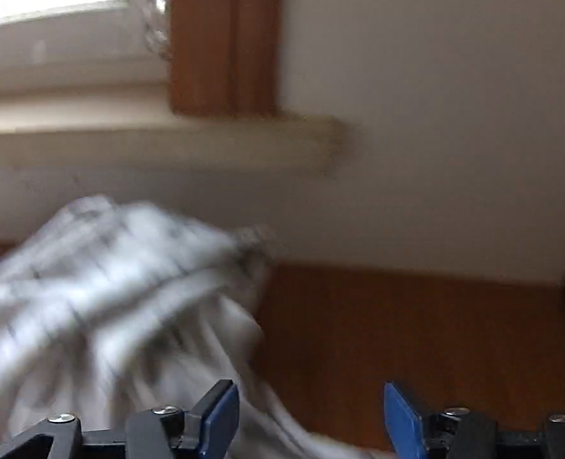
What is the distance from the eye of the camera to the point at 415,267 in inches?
14.86

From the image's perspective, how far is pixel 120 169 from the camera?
1.161 ft

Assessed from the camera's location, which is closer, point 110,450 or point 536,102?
point 110,450

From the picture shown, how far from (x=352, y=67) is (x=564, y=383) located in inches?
9.80

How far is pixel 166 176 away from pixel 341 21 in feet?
0.550

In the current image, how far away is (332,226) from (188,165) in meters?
0.119

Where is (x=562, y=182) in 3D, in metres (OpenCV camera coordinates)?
(0.217, -0.041, 0.334)

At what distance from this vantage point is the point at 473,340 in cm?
30.2

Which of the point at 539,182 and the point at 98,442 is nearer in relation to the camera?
the point at 98,442

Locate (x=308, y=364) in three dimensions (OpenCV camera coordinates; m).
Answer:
(0.015, 0.078, 0.276)

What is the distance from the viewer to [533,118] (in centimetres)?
31.3

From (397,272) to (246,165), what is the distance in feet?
0.497

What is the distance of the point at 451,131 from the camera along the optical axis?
12.75 inches

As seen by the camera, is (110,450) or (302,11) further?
(302,11)

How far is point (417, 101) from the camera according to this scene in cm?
31.5

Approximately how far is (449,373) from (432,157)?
0.151 meters

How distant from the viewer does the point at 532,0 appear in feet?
0.898

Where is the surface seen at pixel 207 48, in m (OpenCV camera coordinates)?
(-0.050, -0.120, 0.302)

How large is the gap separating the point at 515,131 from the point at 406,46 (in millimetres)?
102

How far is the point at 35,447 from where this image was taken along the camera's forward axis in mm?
73

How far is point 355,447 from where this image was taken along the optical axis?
222 mm
